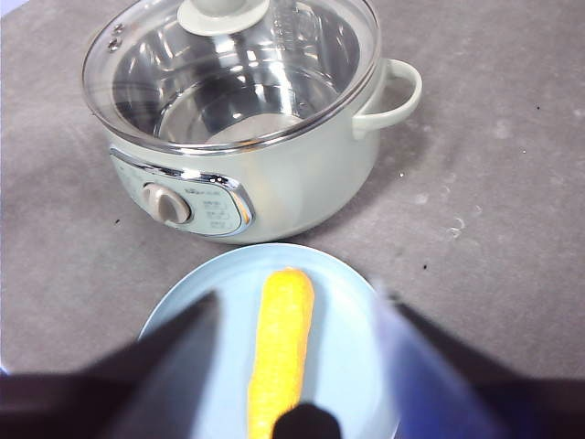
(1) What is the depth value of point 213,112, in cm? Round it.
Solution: 44 centimetres.
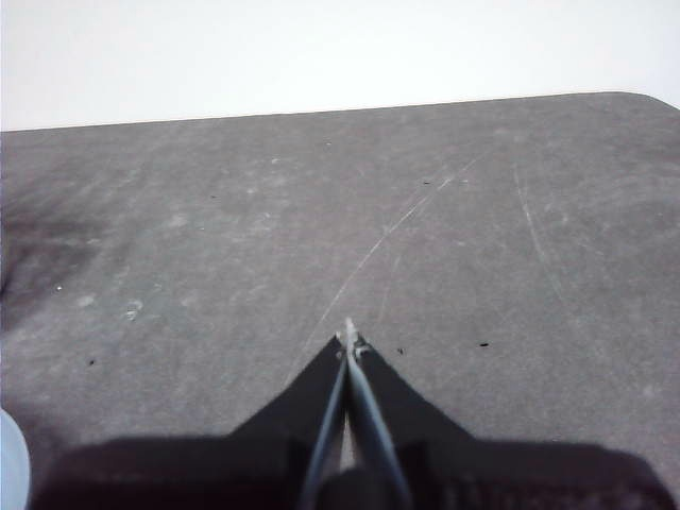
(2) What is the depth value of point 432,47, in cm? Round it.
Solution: 69 centimetres.
